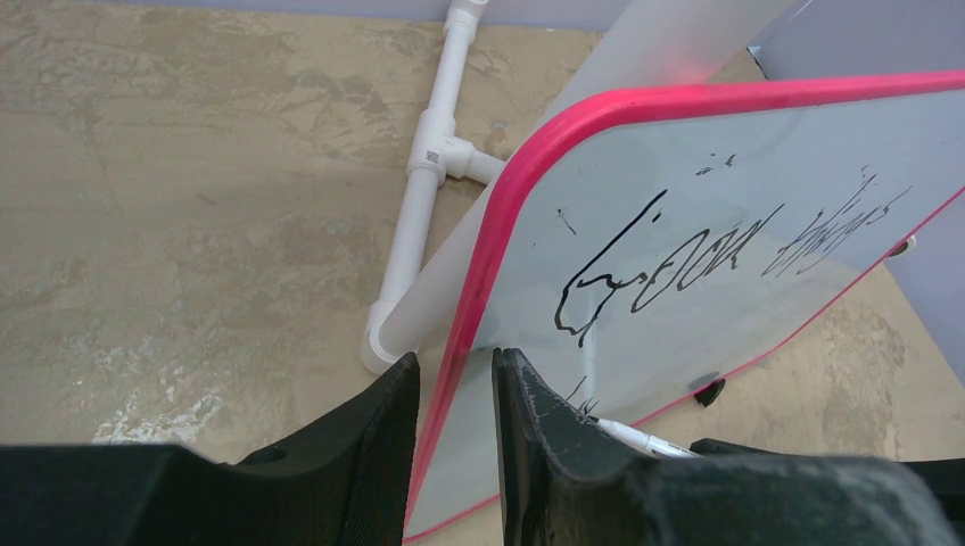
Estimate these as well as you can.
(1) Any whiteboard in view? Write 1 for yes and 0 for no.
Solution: 1
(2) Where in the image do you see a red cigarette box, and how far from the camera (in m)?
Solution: I'd need a view that shows the red cigarette box, and this one doesn't.
